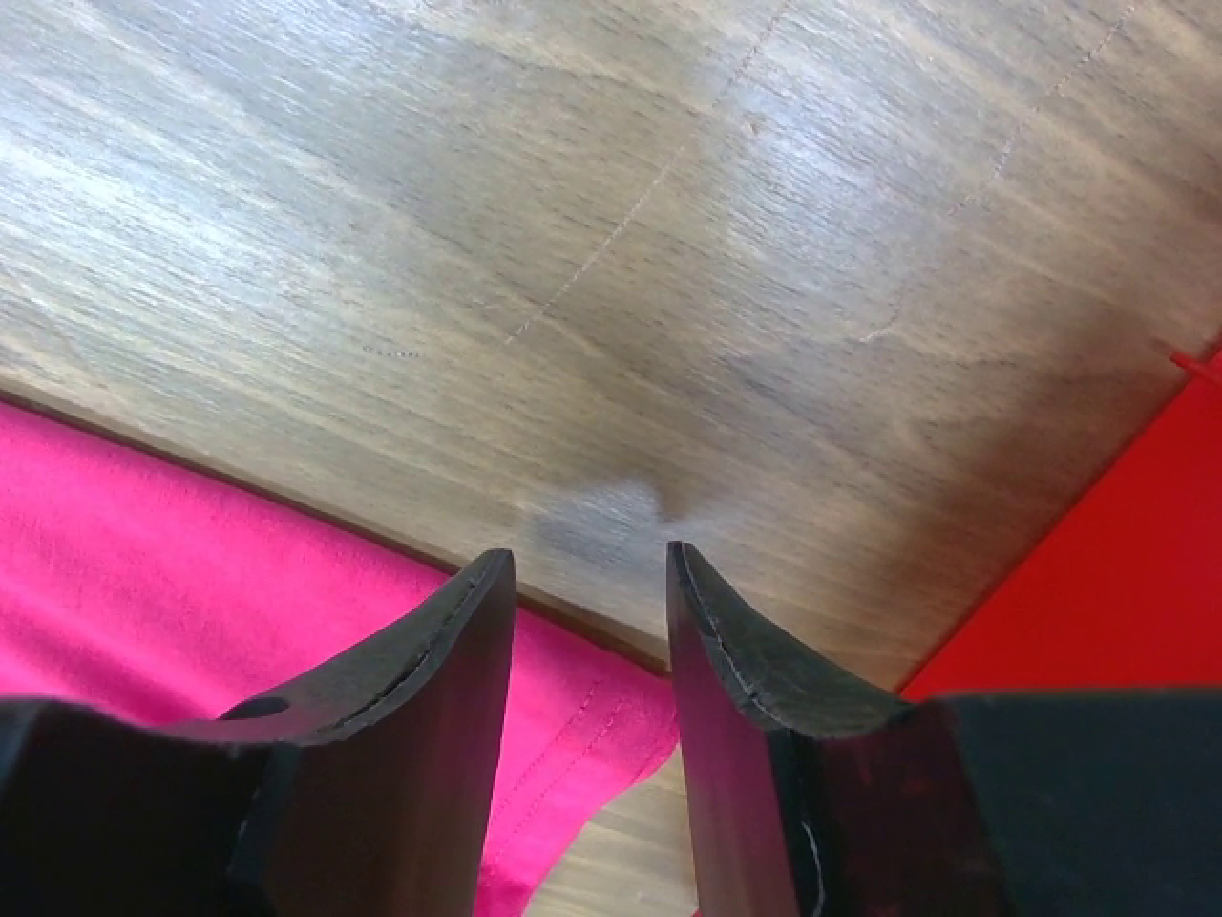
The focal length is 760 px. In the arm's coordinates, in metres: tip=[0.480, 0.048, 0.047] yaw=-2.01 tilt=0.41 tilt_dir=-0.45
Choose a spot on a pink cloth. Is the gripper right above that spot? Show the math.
Pink cloth: at (167, 593)
Going straight down, the gripper lands at: (589, 523)
Error right in the picture ≈ -0.095 m
Error up in the picture ≈ -0.015 m
Picture right, in the arm's axes = (cos(yaw), sin(yaw)) = (cos(-2.01), sin(-2.01)) = (-0.425, -0.905)
Picture up, in the arm's axes = (-sin(yaw), cos(yaw)) = (0.905, -0.425)
Move = error right × picture right + error up × picture up = -0.095 × (-0.425, -0.905) + (-0.015) × (0.905, -0.425) = (0.027, 0.092) m
Target = tip + move = (0.480, 0.048) + (0.027, 0.092) = (0.507, 0.140) m
Distance to move = √(0.027² + 0.092²) = 0.096 m
Lined up (within 0.02 m)? 0.096 ≥ 0.02, so no
